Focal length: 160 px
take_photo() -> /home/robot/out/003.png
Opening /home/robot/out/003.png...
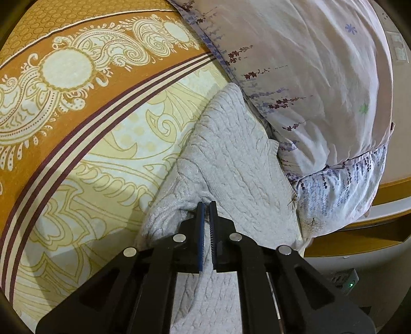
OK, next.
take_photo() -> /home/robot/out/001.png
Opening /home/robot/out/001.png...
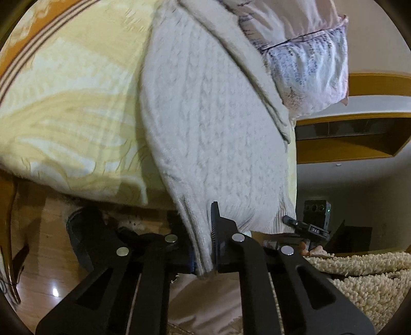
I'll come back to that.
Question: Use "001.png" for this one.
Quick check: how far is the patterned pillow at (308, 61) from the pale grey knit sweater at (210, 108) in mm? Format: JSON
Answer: {"estimate_mm": 453}

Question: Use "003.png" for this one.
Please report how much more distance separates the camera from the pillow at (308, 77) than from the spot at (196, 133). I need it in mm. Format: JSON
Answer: {"estimate_mm": 20}

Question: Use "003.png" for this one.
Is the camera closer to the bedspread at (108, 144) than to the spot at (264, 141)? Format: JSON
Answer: {"estimate": true}

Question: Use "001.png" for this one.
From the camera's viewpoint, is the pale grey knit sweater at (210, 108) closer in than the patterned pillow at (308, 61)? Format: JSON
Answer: {"estimate": true}

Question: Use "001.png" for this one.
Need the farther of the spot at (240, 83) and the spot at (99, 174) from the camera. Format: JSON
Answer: {"estimate": "spot at (240, 83)"}

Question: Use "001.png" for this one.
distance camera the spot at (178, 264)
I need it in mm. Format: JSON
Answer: {"estimate_mm": 63}

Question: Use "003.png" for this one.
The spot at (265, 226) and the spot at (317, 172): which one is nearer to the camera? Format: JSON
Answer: {"estimate": "spot at (265, 226)"}

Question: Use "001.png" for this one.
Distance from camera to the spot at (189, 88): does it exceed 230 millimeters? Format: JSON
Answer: {"estimate": false}

